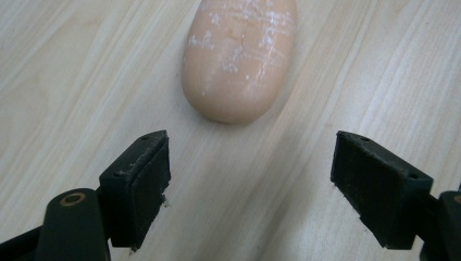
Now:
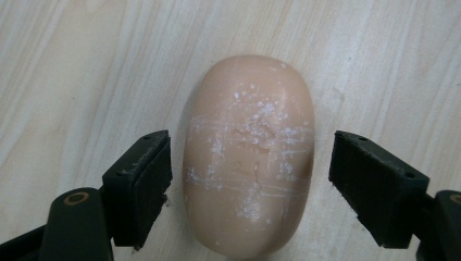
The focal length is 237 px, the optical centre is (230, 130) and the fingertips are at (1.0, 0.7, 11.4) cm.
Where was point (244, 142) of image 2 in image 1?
[237, 17]
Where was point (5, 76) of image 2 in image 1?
out of view
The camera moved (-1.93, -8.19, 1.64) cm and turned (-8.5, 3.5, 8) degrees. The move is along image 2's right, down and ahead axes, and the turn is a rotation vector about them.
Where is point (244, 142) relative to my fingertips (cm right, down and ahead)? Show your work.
Match in image 1: (237, 17)
Lens distortion: small
Without the rotation = (237, 17) rotated by (8.5, -3.5, -8) degrees = (203, -29)
Shift in y = -29 - 142 = -171 px
Pixels from centre = -29 - 130 = -159 px
Depth = (focal length * move down - pixels from centre * move ahead) / shift = (237 * (-8.19) - (-159) * 1.64) / (-171) = (-1941.03 - (-260.76)) / (-171) = -1680.27 / (-171) = 9.8 cm
Right of the camera = (x - centre x) * depth / focal length = (244 - 230) * 9.8 / 237 = 0.6 cm
Down from the camera = (y - centre y) * depth / focal length = (142 - 130) * 9.8 / 237 = 0.5 cm
From the fingertips = (right, down, depth) - fingertips = (0.6, 0.5, 9.8) - (1.0, 0.7, 11.4) = (-0.4, -0.2, -1.6) cm
Would the fingertips close on that exact spot? yes
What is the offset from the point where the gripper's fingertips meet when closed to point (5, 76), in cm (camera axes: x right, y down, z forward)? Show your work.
Match in image 1: out of view, so can't triangulate
Depth by eye: about 12.5 cm
Right of the camera = (x - centre x) * depth / focal length = (5 - 230) * 12.5 / 237 = -11.9 cm
Down from the camera = (y - centre y) * depth / focal length = (76 - 130) * 12.5 / 237 = -2.8 cm
From the fingertips = (right, down, depth) - fingertips = (-11.9, -2.8, 12.5) - (1.0, 0.7, 11.4) = (-12.9, -3.5, 1.1) cm
Would the fingertips close on that exact spot? no
